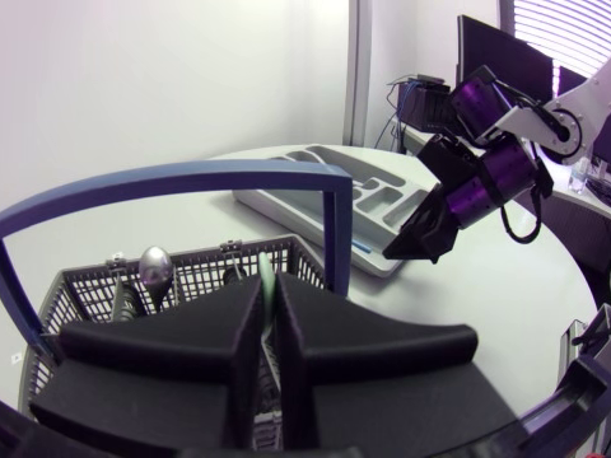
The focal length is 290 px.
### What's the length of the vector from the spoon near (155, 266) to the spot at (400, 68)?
Around 1915mm

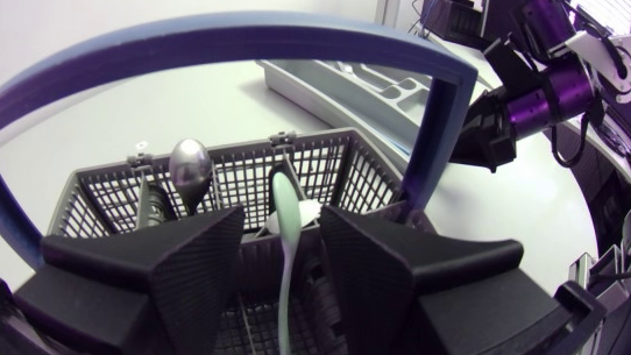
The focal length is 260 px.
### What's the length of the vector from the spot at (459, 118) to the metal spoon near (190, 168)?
Around 157mm

